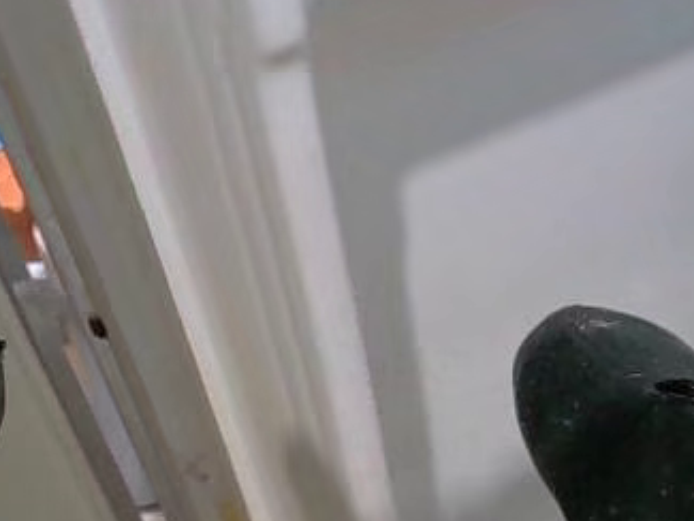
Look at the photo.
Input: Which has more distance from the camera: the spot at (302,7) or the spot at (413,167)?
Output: The spot at (413,167)
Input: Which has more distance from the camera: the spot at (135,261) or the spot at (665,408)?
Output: The spot at (135,261)
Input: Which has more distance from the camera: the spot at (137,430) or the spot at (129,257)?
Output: The spot at (137,430)
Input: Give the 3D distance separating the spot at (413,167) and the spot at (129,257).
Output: 0.101 m
